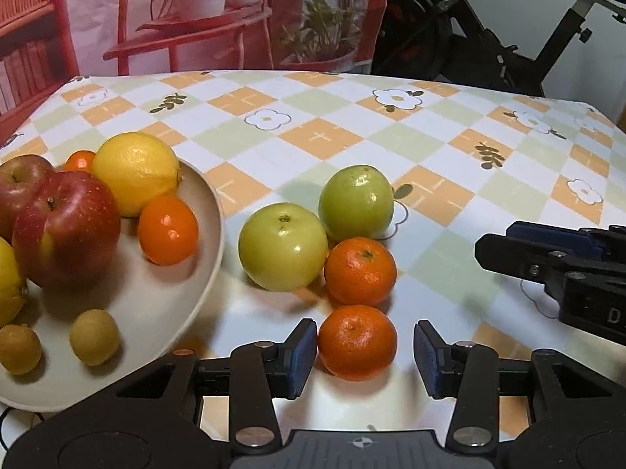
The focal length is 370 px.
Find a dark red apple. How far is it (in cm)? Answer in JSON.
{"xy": [64, 242], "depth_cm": 12.0}
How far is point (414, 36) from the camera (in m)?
1.144
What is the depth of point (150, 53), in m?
0.574
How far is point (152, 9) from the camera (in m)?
0.515
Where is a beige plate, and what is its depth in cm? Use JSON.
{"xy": [152, 302], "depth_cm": 15.8}
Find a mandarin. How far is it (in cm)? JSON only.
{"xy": [358, 338], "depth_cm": 13.4}
